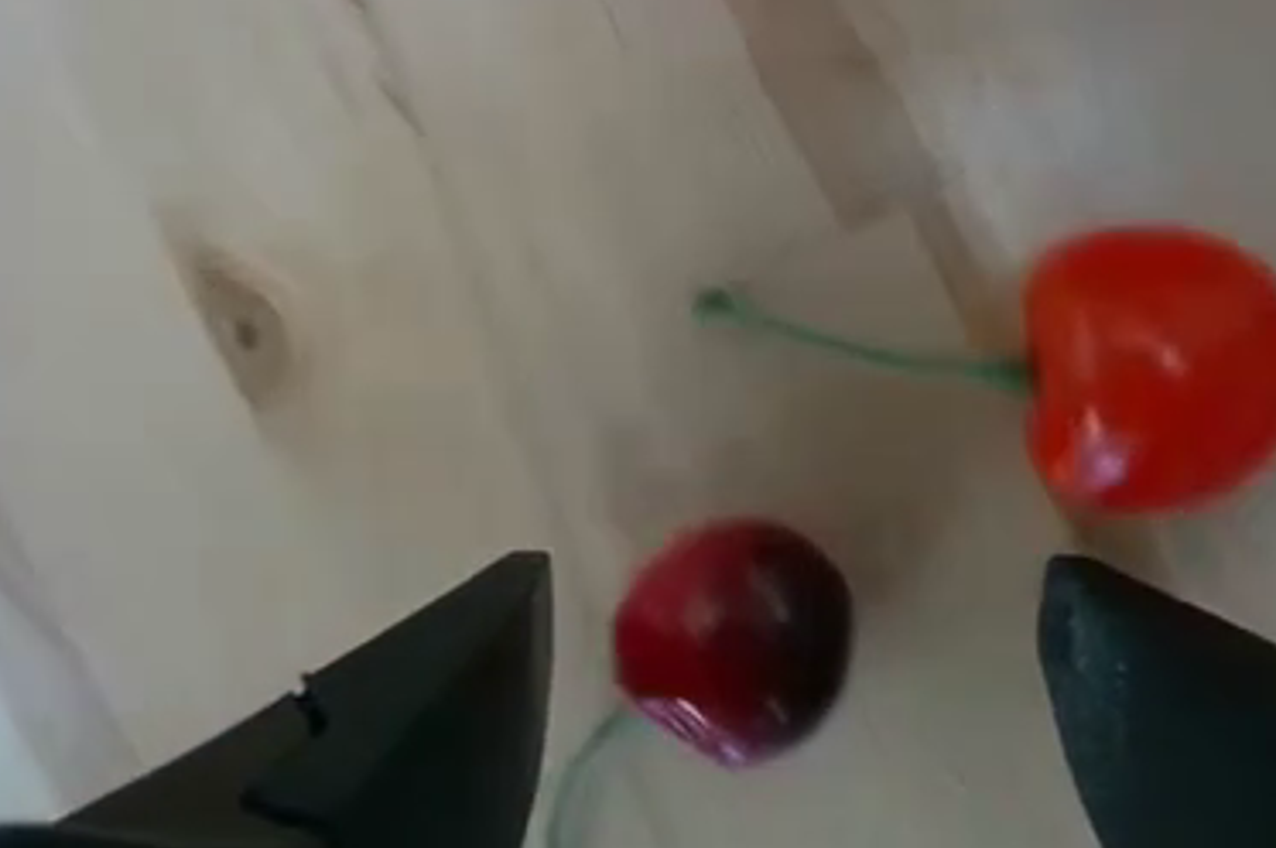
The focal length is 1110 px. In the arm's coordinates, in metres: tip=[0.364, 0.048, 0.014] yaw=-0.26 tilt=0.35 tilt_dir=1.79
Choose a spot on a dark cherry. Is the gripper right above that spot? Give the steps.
Dark cherry: at (733, 641)
Where the gripper would land: (803, 598)
Offset right in the picture ~ -0.006 m
Offset up in the picture ~ -0.002 m
Picture right, in the arm's axes = (cos(yaw), sin(yaw)) = (cos(-0.26), sin(-0.26)) = (0.966, -0.257)
Picture up, in the arm's axes = (-sin(yaw), cos(yaw)) = (0.257, 0.966)
Move = offset right * picture right + offset up * picture up = -0.006 * (0.966, -0.257) + (-0.002) * (0.257, 0.966) = (-0.006, 0.000) m
Target = tip + move = (0.364, 0.048) + (-0.006, 0.000) = (0.358, 0.048) m
Distance to move = sqrt((-0.006)**2 + 0.000**2) = 0.006 m
Lined up (within 0.02 m)? 0.006 < 0.02, so yes
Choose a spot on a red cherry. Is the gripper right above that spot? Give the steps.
Red cherry: at (1168, 364)
Where the gripper would land: (803, 598)
Offset right in the picture ~ 0.032 m
Offset up in the picture ~ 0.023 m
Picture right, in the arm's axes = (cos(yaw), sin(yaw)) = (cos(-0.26), sin(-0.26)) = (0.966, -0.257)
Picture up, in the arm's axes = (-sin(yaw), cos(yaw)) = (0.257, 0.966)
Move = offset right * picture right + offset up * picture up = 0.032 * (0.966, -0.257) + 0.023 * (0.257, 0.966) = (0.037, 0.014) m
Target = tip + move = (0.364, 0.048) + (0.037, 0.014) = (0.401, 0.062) m
Distance to move = sqrt(0.037**2 + 0.014**2) = 0.040 m
Lined up (within 0.02 m)? 0.040 >= 0.02, so no
